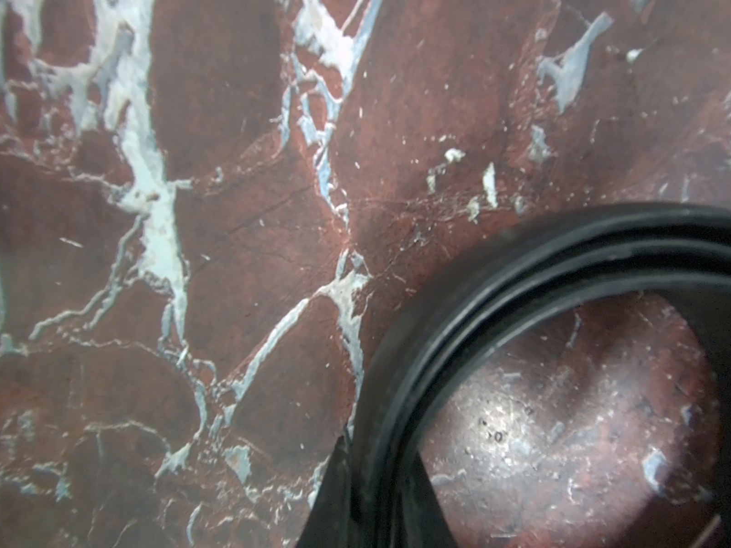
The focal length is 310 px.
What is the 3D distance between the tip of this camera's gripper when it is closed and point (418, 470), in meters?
0.022

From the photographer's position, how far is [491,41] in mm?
89

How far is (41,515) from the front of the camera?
0.129m

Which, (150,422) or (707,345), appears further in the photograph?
(150,422)

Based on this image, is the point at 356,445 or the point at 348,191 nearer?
the point at 356,445

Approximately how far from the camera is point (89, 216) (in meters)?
0.110

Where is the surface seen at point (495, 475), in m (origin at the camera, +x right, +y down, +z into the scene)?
(0.045, 0.066, 0.106)

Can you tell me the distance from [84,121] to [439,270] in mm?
127

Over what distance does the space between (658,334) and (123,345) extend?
18.2 centimetres

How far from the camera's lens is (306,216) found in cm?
10.2

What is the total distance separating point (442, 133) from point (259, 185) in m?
0.061

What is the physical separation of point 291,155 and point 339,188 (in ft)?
0.060

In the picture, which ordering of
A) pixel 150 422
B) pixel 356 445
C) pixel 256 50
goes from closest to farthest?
pixel 356 445, pixel 256 50, pixel 150 422

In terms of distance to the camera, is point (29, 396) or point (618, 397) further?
point (29, 396)

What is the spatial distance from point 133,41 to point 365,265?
100 mm

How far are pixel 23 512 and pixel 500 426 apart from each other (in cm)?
19.1

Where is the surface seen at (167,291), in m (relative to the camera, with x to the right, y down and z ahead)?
(-0.069, 0.006, 0.110)

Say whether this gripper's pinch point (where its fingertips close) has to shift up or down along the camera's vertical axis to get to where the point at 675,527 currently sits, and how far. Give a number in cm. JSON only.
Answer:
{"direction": "down", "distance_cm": 3.1}

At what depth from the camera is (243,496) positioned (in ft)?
0.386

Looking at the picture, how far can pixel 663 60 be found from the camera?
0.085 metres

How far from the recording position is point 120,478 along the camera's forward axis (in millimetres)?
122

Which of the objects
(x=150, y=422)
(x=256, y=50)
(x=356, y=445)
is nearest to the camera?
(x=356, y=445)

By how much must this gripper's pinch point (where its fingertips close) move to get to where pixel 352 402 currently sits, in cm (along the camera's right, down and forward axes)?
(-0.8, -0.8, 1.3)

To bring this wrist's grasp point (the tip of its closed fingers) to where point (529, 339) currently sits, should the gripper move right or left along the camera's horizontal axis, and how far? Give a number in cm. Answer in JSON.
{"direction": "right", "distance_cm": 5.0}

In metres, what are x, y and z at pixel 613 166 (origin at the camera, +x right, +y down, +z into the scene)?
(0.075, -0.030, 0.090)

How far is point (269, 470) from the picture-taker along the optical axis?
115mm

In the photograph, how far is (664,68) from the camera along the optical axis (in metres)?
0.085
